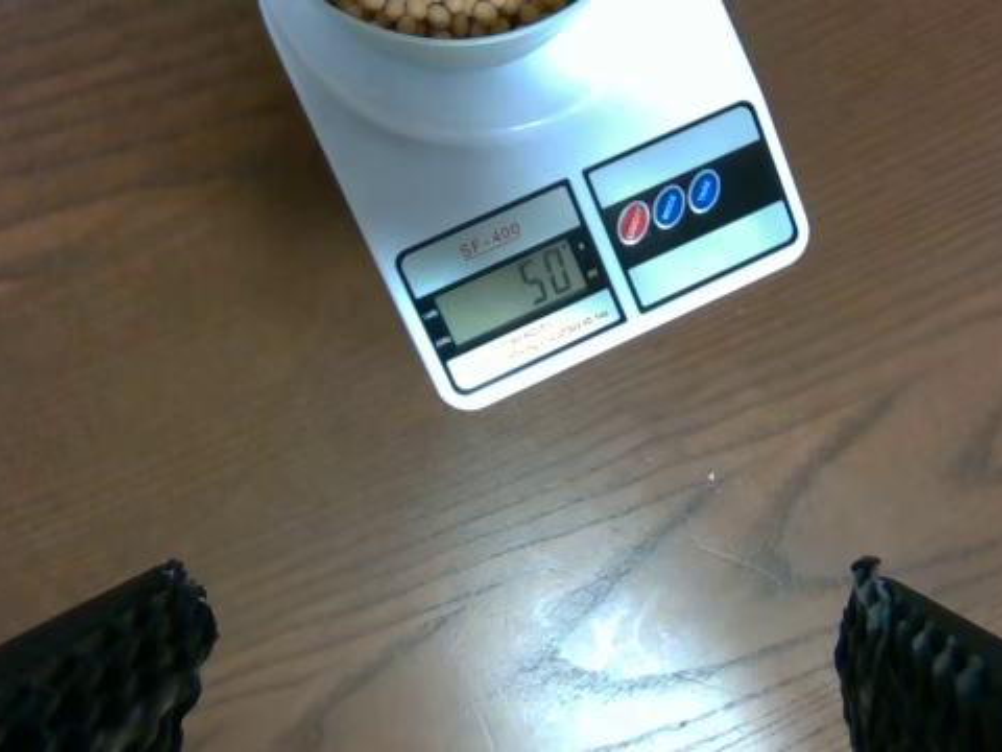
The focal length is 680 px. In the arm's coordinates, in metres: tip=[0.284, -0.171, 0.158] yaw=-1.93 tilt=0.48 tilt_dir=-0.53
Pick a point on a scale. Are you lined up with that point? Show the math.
Scale: pixel (568, 178)
Where the gripper would land: (487, 473)
Gap right in the image ≈ 0.026 m
Gap up in the image ≈ 0.107 m
Image right, in the arm's axes = (cos(yaw), sin(yaw)) = (cos(-1.93), sin(-1.93)) = (-0.352, -0.936)
Image up, in the arm's axes = (-sin(yaw), cos(yaw)) = (0.936, -0.352)
Move = gap right * image right + gap up * image up = 0.026 * (-0.352, -0.936) + 0.107 * (0.936, -0.352) = (0.091, -0.062) m
Target = tip + move = (0.284, -0.171) + (0.091, -0.062) = (0.375, -0.233) m
Distance to move = sqrt(0.091^2 + (-0.062)^2) = 0.110 m
Lined up (within 0.02 m)? 0.110 >= 0.02, so no
